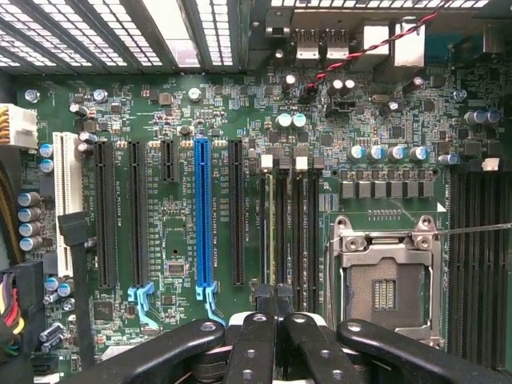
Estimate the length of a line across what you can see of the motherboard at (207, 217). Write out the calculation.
Real size ≈ 30.3 cm
Edges: (29, 225), (499, 206)
Size in the image = √((499 - 29)² + (225 - 206)²) = 470 px
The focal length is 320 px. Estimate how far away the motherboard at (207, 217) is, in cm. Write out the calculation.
Distance = focal length · real size / size in the image = 320 · 30.3 / 470 = 20.6 cm
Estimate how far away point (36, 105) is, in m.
0.20
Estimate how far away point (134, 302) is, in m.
0.20
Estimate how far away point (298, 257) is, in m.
0.20
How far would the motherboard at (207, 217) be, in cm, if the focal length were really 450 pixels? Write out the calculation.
Distance = focal length · real size / size in the image = 450 · 30.3 / 470 = 29.0 cm
